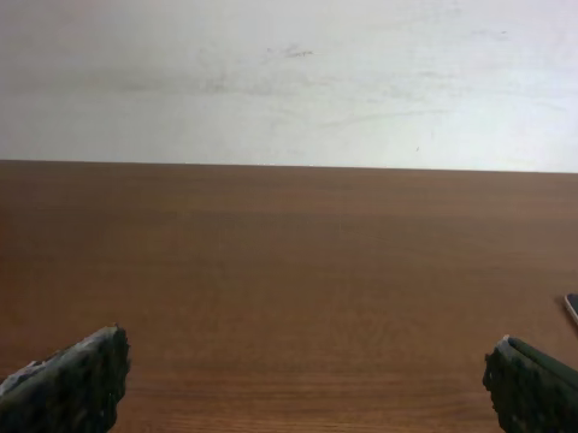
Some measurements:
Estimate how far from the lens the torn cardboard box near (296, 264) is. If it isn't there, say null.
null

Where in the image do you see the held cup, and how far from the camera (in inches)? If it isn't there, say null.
null

